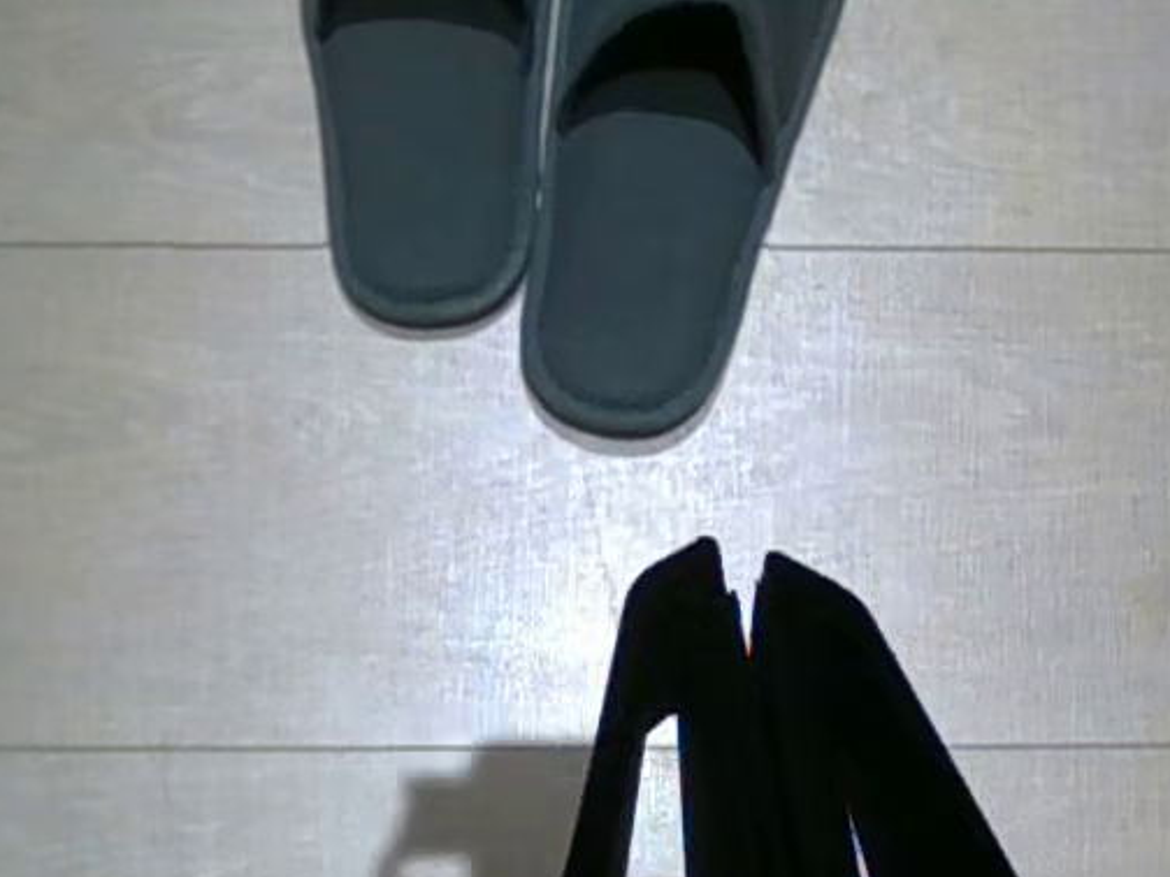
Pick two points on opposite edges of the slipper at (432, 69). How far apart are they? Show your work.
Real size ~ 8.7 cm
Edges: (314, 69), (539, 69)
Size in the image = 539 - 314 = 225 px
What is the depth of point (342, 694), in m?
0.576
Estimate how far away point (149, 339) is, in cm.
58.1
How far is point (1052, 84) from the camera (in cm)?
59.1
